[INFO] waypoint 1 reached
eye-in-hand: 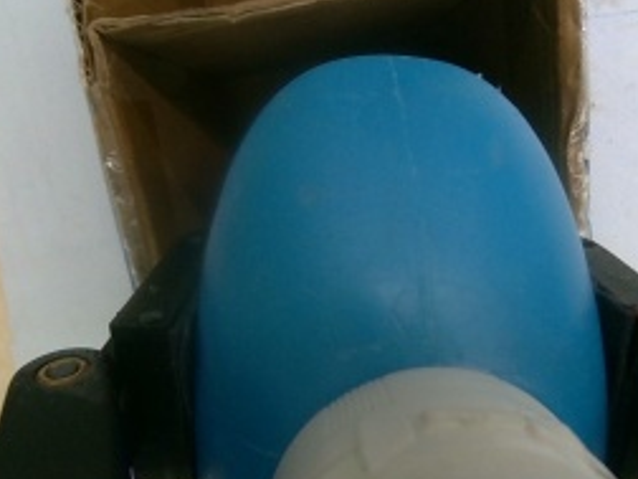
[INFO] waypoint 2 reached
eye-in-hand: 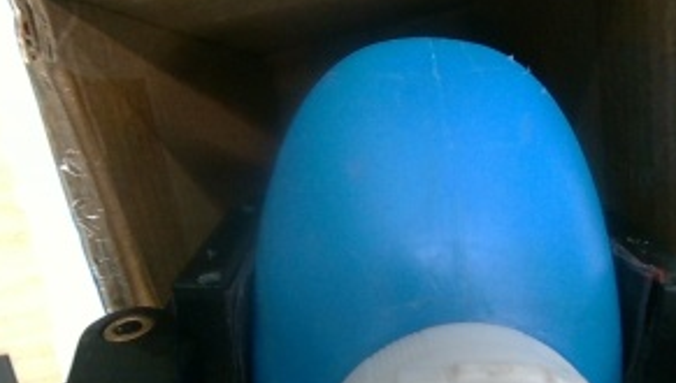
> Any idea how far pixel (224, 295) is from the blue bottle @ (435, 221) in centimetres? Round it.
3 centimeters.
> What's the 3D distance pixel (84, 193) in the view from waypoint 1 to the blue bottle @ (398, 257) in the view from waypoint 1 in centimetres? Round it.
26 centimeters.
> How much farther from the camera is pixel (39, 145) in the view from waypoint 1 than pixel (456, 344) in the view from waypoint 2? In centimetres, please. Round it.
23 centimeters.
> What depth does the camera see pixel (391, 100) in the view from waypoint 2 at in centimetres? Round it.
8 centimeters.
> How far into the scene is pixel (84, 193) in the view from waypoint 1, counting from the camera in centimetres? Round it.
29 centimeters.
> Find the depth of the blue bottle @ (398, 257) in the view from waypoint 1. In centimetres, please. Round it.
7 centimeters.
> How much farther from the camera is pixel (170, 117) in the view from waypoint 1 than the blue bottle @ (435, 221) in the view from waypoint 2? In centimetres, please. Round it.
9 centimeters.
